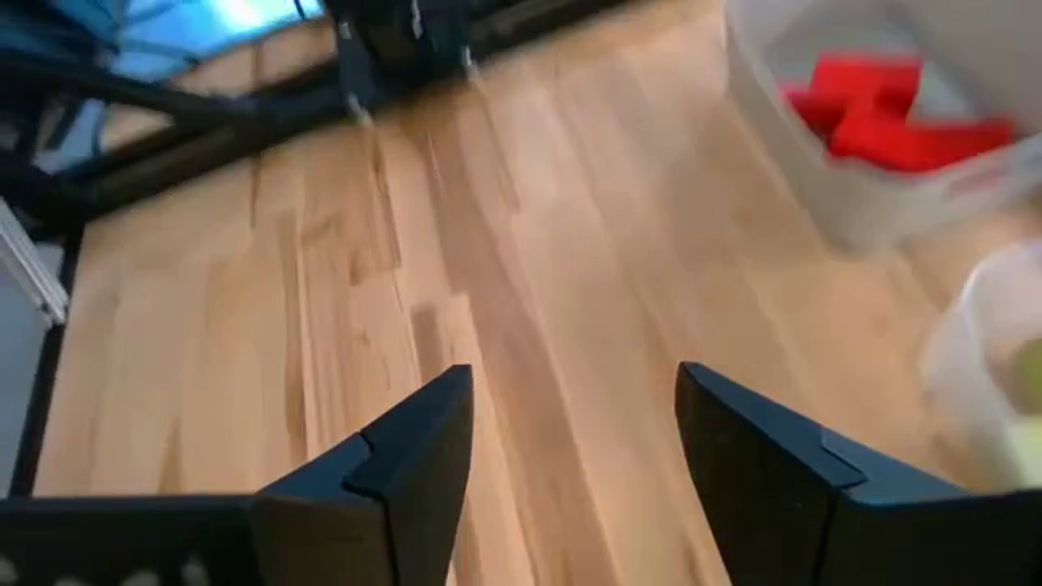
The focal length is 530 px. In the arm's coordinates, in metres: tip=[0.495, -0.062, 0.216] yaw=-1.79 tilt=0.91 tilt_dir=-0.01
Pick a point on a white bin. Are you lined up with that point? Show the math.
White bin: at (993, 318)
Where the gripper would land if lowered vertically: (648, 515)
Gap right in the picture ≈ 0.200 m
Gap up in the picture ≈ 0.097 m
Picture right, in the arm's axes = (cos(yaw), sin(yaw)) = (cos(-1.79), sin(-1.79)) = (-0.217, -0.976)
Picture up, in the arm's axes = (-sin(yaw), cos(yaw)) = (0.976, -0.217)
Move = gap right × picture right + gap up × picture up = 0.200 × (-0.217, -0.976) + 0.097 × (0.976, -0.217) = (0.051, -0.216) m
New position = tip + move = (0.495, -0.062) + (0.051, -0.216) = (0.546, -0.278) m
Length of the move = √(0.051² + (-0.216)²) = 0.222 m
Lined up (within 0.02 m)? 0.222 ≥ 0.02, so no
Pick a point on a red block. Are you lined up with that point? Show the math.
Red block: at (914, 147)
Where the gripper would land if lowered vertically: (648, 515)
Gap right in the picture ≈ 0.179 m
Gap up in the picture ≈ 0.195 m
Picture right, in the arm's axes = (cos(yaw), sin(yaw)) = (cos(-1.79), sin(-1.79)) = (-0.217, -0.976)
Picture up, in the arm's axes = (-sin(yaw), cos(yaw)) = (0.976, -0.217)
Move = gap right × picture right + gap up × picture up = 0.179 × (-0.217, -0.976) + 0.195 × (0.976, -0.217) = (0.151, -0.217) m
New position = tip + move = (0.495, -0.062) + (0.151, -0.217) = (0.646, -0.279) m
Length of the move = √(0.151² + (-0.217)²) = 0.264 m
Lined up (within 0.02 m)? 0.264 ≥ 0.02, so no
